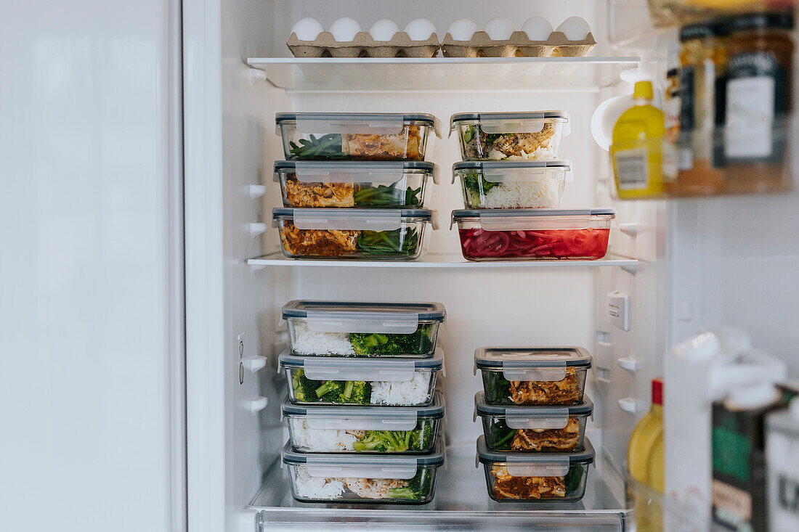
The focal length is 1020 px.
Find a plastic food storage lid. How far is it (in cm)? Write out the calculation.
Location: (364, 463)
Endpoints: (284, 461), (441, 463)
Apparent size = √((441 − 284)² + (463 − 461)²) = 157 px
Physical size ≈ 20.3 cm
Depth = focal length × physical size ÷ apparent size = 1020 × 20.3 ÷ 157 = 131.9 cm
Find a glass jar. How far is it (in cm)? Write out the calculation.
Location: (758, 101)
Endpoints: (753, 190), (761, 13)
Apparent size = √((761 − 753)² + (190 − 13)²) = 177 px
Physical size ≈ 15.3 cm
Depth = focal length × physical size ÷ apparent size = 1020 × 15.3 ÷ 177 = 88.2 cm
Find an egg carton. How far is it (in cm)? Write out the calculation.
Location: (516, 46)
Endpoints: (441, 47), (594, 46)
Apparent size = √((594 − 441)² + (47 − 46)²) = 153 px
Physical size ≈ 19.8 cm
Depth = focal length × physical size ÷ apparent size = 1020 × 19.8 ÷ 153 = 132.0 cm
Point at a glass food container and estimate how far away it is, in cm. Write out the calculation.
Location: (364, 328)
Endpoints: (288, 326), (437, 330)
Apparent size = √((437 − 288)² + (330 − 326)²) = 149 px
Physical size ≈ 19.4 cm
Depth = focal length × physical size ÷ apparent size = 1020 × 19.4 ÷ 149 = 132.8 cm
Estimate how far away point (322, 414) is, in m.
1.322
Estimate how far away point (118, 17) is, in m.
1.168
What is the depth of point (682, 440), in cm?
92.1
